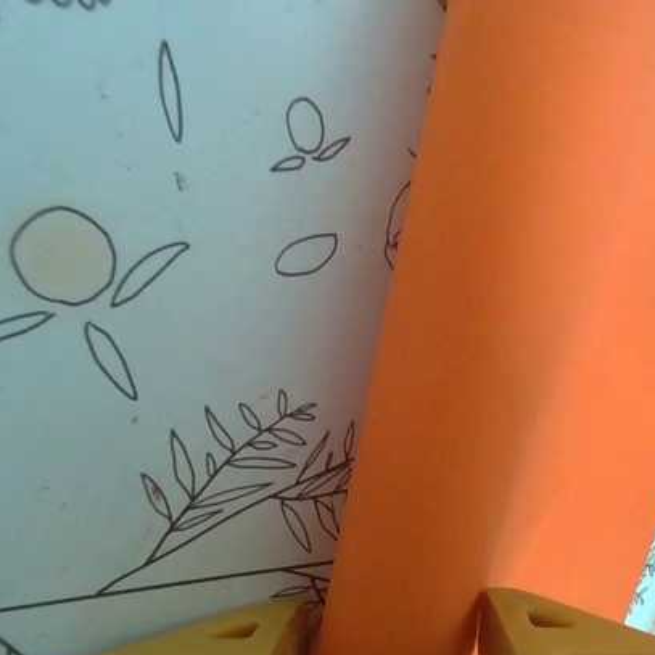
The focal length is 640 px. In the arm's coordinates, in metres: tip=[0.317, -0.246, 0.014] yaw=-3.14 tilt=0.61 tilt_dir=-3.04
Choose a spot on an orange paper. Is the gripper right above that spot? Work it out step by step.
Orange paper: pixel (525, 366)
Where the gripper would land: (390, 622)
Gap right in the picture: about 0.019 m
Gap up in the picture: about 0.037 m
Picture right, in the arm's axes = (cos(yaw), sin(yaw)) = (cos(-3.14), sin(-3.14)) = (-1.000, -0.002)
Picture up, in the arm's axes = (-sin(yaw), cos(yaw)) = (0.002, -1.000)
Move = gap right * picture right + gap up * picture up = 0.019 * (-1.000, -0.002) + 0.037 * (0.002, -1.000) = (-0.019, -0.037) m
Goal = tip + move = (0.317, -0.246) + (-0.019, -0.037) = (0.298, -0.283) m
Distance to move = sqrt((-0.019)^2 + (-0.037)^2) = 0.042 m
Lined up (within 0.02 m)? 0.042 >= 0.02, so no
